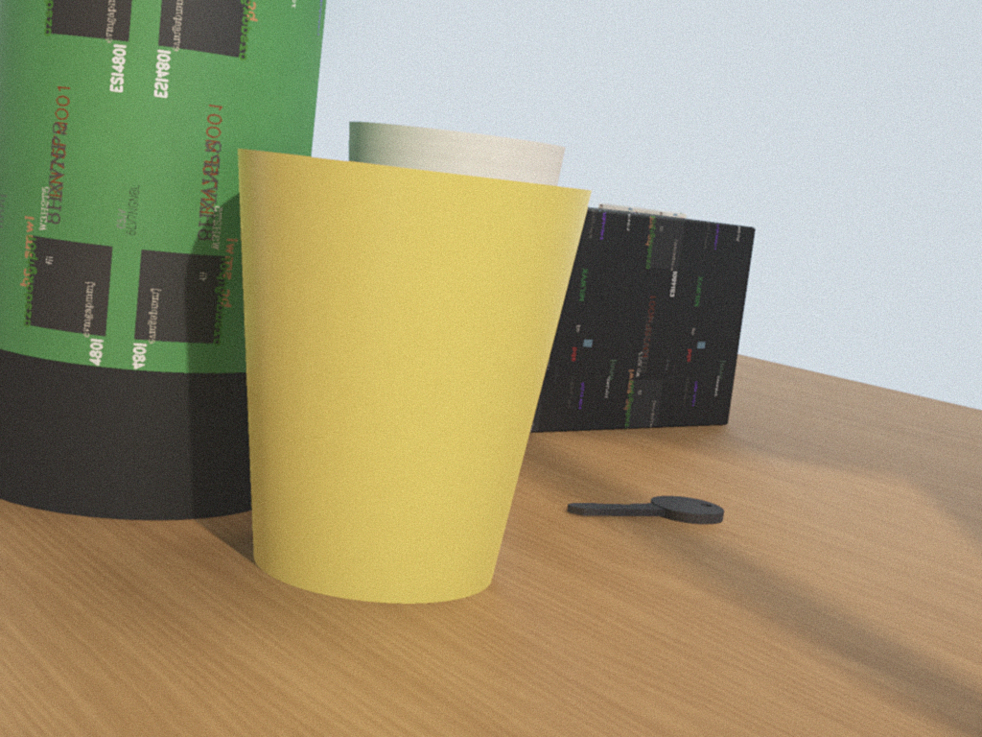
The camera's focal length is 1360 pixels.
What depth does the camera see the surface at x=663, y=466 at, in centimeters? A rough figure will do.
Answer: 51 cm.
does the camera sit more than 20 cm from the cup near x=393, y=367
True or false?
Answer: True.
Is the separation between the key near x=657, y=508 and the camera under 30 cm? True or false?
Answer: False.
